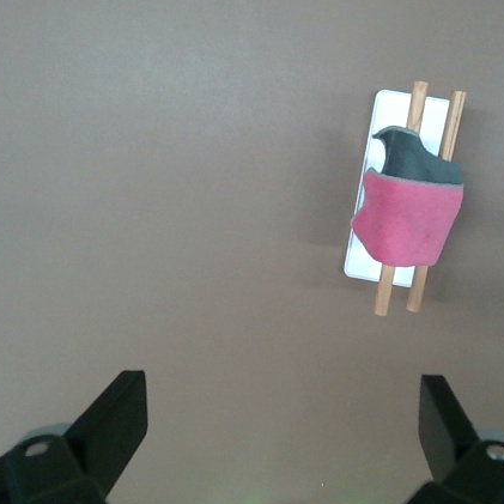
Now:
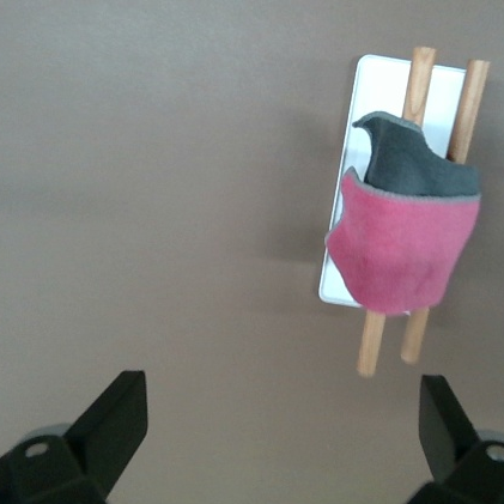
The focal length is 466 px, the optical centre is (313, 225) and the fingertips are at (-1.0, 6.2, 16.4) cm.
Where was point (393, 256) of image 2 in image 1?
[399, 222]
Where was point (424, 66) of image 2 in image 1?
[420, 93]
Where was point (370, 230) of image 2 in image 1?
[384, 204]
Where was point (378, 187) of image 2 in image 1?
[390, 174]
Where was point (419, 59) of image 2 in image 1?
[417, 89]
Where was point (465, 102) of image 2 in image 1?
[449, 119]
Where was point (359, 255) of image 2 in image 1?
[376, 224]
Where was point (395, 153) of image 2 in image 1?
[401, 151]
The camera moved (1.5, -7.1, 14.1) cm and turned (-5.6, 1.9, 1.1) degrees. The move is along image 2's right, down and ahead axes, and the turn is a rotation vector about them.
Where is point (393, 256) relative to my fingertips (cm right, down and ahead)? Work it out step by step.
Match in image 1: (399, 222)
Lens distortion: small
With the camera's turn undone = (399, 222) rotated by (5.6, -1.9, -1.1) degrees = (383, 175)
Parallax in y = 175 - 256 = -81 px
Pixels from centre = 175 - 225 = -50 px
Depth = (focal length · move down - pixels from centre · move ahead) / parallax = (466 · (-7.1) - (-50) · 14.1) / (-81) = (-3308.6 - (-705)) / (-81) = -2603.6 / (-81) = 32.1 cm
Right of the camera = (x - centre x) · depth / focal length = (393 - 313) · 32.1 / 466 = 5.5 cm
Down from the camera = (y - centre y) · depth / focal length = (256 - 225) · 32.1 / 466 = 2.1 cm
From the fingertips = (right, down, depth) - fingertips = (5.5, 2.1, 32.1) - (-1.0, 6.2, 16.4) = (6.5, -4.1, 15.7) cm
Between the fingers? no
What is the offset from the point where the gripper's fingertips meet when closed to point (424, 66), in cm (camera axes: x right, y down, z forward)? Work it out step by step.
Match in image 1: (420, 93)
Lens distortion: small
With the camera's turn undone = (420, 93) rotated by (5.6, -1.9, -1.1) degrees = (404, 41)
Parallax in y = 41 - 66 = -25 px
Pixels from centre = 41 - 225 = -184 px
Depth = (focal length · move down - pixels from centre · move ahead) / parallax = (466 · (-7.1) - (-184) · 14.1) / (-25) = (-3308.6 - (-2594.4)) / (-25) = -714.2 / (-25) = 28.6 cm
Right of the camera = (x - centre x) · depth / focal length = (424 - 313) · 28.6 / 466 = 6.8 cm
Down from the camera = (y - centre y) · depth / focal length = (66 - 225) · 28.6 / 466 = -9.8 cm
From the fingertips = (right, down, depth) - fingertips = (6.8, -9.8, 28.6) - (-1.0, 6.2, 16.4) = (7.8, -16.0, 12.2) cm
Between the fingers? no
